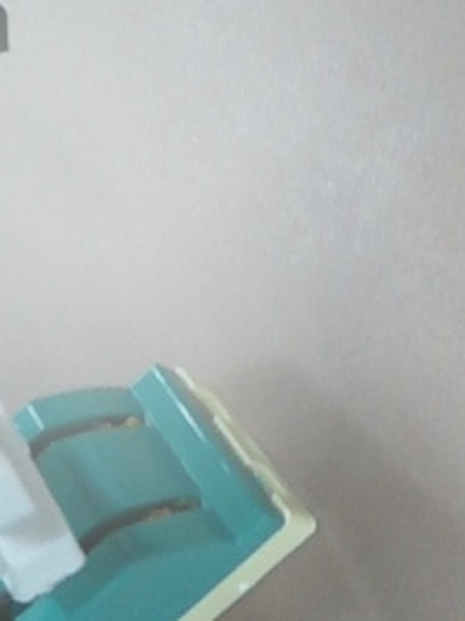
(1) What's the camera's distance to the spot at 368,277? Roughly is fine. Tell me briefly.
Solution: Somewhere near 20 cm.
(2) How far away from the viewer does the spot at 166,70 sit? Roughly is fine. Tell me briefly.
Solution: 24 cm, roughly.
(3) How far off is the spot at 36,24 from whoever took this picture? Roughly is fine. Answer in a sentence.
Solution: The camera is 27 cm from the spot at 36,24.
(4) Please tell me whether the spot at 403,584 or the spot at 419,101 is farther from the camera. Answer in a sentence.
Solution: I'd go with the spot at 419,101.
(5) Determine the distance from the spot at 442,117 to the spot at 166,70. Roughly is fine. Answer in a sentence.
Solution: It comes to 8 cm.
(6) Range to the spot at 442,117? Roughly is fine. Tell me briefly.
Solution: Approximately 20 cm.
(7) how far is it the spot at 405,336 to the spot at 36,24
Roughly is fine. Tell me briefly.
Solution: roughly 15 cm
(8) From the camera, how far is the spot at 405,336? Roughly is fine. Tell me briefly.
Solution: Somewhere near 19 cm.
